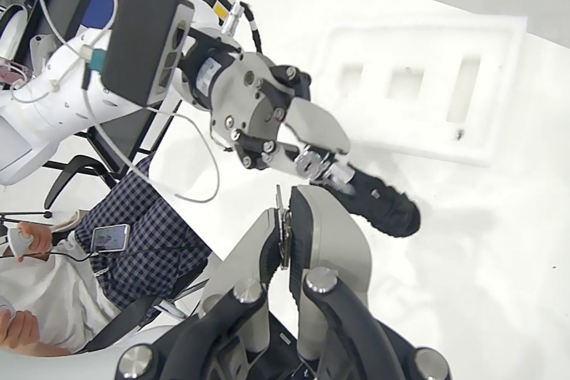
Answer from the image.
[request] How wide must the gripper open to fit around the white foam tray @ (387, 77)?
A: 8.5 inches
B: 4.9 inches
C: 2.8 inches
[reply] A
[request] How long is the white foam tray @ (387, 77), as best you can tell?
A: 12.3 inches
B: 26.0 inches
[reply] A
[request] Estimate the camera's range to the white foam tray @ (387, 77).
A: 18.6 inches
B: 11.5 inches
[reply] A
